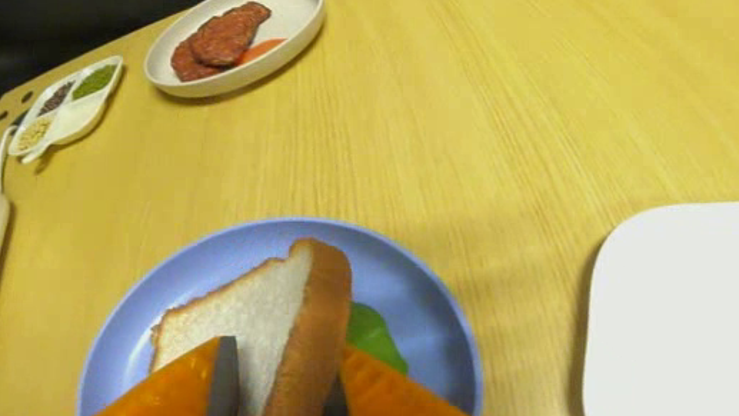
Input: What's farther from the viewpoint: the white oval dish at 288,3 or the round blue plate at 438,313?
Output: It would be the white oval dish.
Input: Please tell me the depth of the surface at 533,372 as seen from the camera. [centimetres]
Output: Estimated at 18.9 centimetres.
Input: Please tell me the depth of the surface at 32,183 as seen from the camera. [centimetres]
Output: 39.2 centimetres or so.
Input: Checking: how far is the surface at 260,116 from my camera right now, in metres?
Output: That's 0.359 metres.
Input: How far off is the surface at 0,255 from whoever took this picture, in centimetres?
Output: I'd say 33.2 centimetres.
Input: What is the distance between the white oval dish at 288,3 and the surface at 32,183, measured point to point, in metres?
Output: ~0.357 metres
